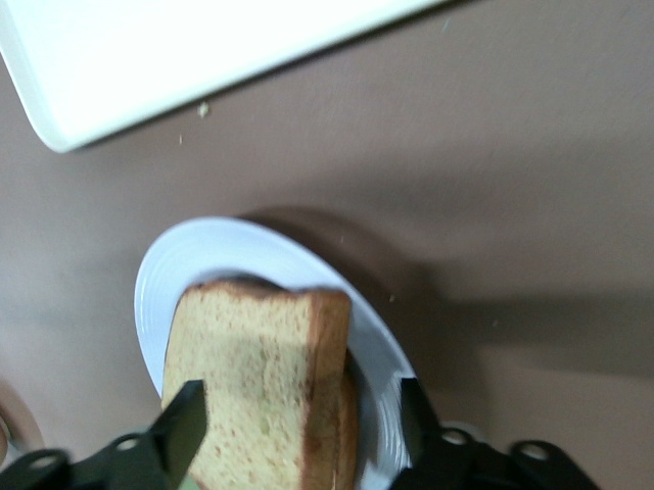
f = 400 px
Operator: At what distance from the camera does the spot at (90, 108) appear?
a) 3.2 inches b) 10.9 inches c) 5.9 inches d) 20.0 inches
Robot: b) 10.9 inches
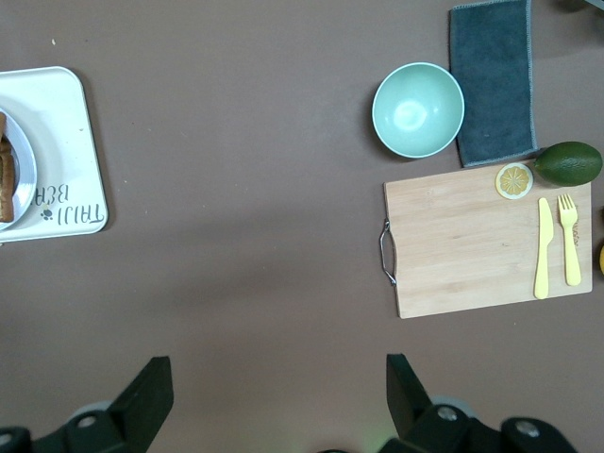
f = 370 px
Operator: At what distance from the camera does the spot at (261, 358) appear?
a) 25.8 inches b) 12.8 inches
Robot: a) 25.8 inches
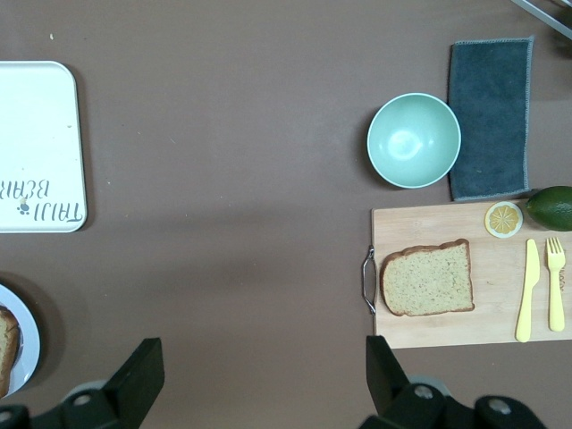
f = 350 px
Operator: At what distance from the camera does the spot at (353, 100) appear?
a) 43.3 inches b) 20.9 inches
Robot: b) 20.9 inches
